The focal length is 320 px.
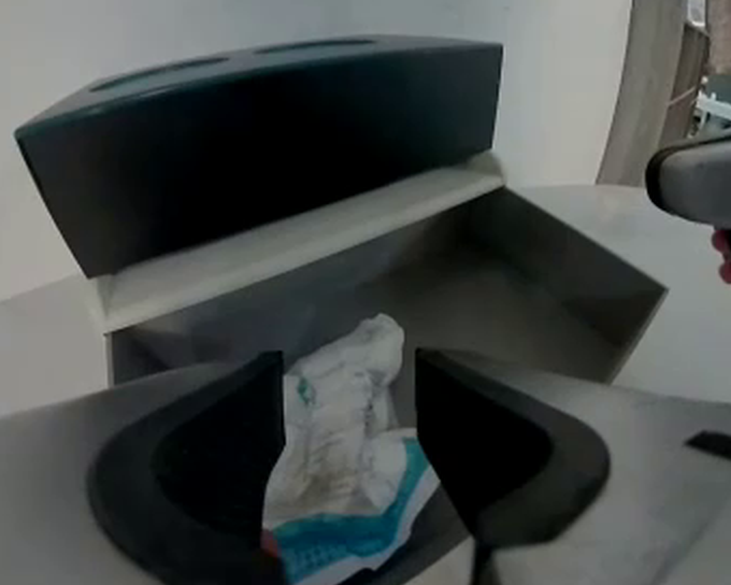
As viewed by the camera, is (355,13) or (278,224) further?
(355,13)

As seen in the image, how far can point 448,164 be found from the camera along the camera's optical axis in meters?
0.18

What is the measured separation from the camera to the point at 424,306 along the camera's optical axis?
20.3cm

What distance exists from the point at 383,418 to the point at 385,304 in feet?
0.23

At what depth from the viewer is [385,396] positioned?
0.16m

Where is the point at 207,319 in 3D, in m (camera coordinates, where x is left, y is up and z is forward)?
(0.081, -0.017, 0.162)

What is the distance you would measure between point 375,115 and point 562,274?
148mm

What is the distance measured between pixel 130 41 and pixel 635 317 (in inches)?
14.47

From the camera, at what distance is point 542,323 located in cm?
19.1

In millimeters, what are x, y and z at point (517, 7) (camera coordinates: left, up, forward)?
(-214, 364, 301)

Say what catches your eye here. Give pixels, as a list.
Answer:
- packet (345, 454)

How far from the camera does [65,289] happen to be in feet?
0.76

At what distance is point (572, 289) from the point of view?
0.605ft

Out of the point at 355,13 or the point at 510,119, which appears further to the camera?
the point at 510,119

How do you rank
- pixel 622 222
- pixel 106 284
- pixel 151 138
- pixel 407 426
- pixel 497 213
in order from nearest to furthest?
1. pixel 151 138
2. pixel 106 284
3. pixel 407 426
4. pixel 497 213
5. pixel 622 222

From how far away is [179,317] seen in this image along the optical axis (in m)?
0.15

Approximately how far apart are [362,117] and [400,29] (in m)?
0.21

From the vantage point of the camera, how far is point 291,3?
18.7 centimetres
